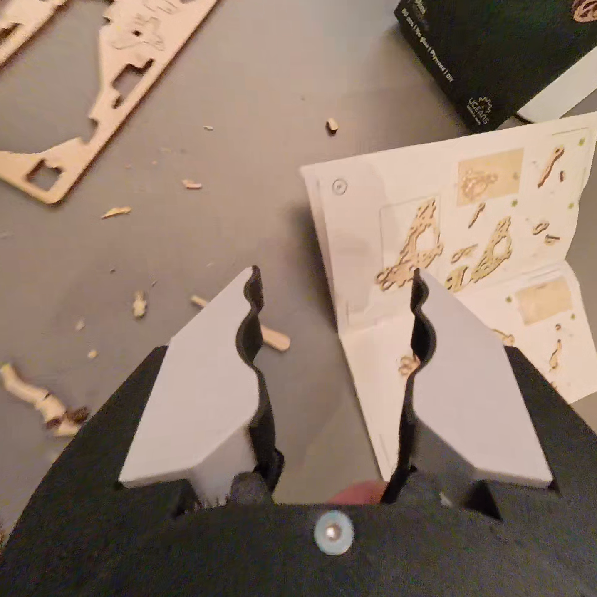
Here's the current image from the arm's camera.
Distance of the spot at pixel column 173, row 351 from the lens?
It's about 0.092 m away.
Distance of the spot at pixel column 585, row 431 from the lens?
It's about 0.062 m away.
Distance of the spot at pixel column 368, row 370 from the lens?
It's about 0.180 m away.
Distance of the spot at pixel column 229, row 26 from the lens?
It's about 0.192 m away.
